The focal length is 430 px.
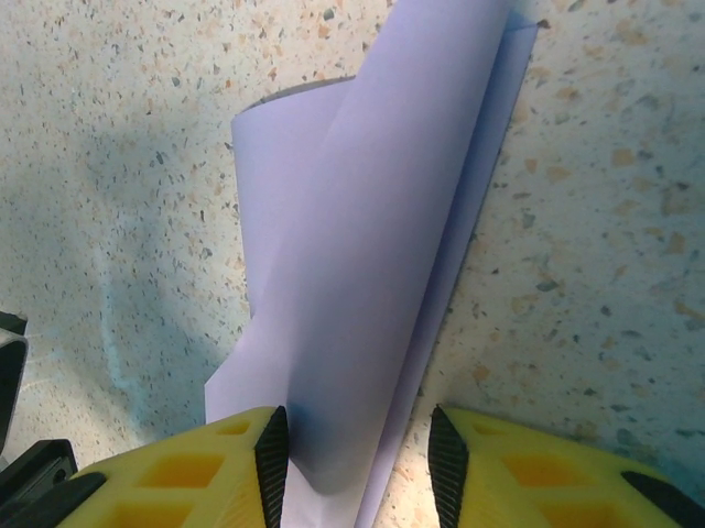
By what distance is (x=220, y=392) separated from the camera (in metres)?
0.137

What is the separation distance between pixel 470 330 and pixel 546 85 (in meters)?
0.046

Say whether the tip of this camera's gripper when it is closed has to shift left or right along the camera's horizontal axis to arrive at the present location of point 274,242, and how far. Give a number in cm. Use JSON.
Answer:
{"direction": "left", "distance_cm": 2.1}

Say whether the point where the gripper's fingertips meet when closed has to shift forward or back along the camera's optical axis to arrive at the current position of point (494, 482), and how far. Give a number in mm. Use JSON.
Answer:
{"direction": "back", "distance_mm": 33}

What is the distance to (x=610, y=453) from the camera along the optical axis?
0.072 metres

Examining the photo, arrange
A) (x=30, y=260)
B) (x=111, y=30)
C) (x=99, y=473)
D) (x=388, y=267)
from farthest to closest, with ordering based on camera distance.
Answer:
(x=30, y=260) → (x=111, y=30) → (x=388, y=267) → (x=99, y=473)

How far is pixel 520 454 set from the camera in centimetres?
6.9

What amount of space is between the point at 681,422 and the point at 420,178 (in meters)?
0.057

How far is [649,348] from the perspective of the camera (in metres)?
0.067

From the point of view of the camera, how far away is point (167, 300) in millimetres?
159

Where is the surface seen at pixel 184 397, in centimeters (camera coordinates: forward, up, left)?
(16.3, -4.9, 6.4)

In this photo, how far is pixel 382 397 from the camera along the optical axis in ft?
0.311

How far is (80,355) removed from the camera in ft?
0.745

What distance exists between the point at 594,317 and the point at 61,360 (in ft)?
0.920

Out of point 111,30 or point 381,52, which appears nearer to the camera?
point 381,52

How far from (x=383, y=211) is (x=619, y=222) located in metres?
0.039

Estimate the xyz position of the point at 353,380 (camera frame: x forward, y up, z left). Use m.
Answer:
(0.093, -0.024, 0.000)

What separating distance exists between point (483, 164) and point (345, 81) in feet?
0.116

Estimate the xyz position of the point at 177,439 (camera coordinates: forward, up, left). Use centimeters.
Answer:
(7.4, -3.0, 3.0)

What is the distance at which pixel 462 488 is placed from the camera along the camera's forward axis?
7.2 cm

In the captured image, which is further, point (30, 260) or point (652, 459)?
point (30, 260)

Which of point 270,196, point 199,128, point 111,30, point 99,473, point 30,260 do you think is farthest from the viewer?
point 30,260

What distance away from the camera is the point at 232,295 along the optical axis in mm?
132

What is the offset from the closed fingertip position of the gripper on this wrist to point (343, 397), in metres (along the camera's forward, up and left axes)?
(0.001, 0.006, 0.004)

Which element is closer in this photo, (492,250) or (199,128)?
(492,250)

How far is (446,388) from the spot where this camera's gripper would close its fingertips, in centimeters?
2.0

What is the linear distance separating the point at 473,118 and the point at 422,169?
1.2 centimetres
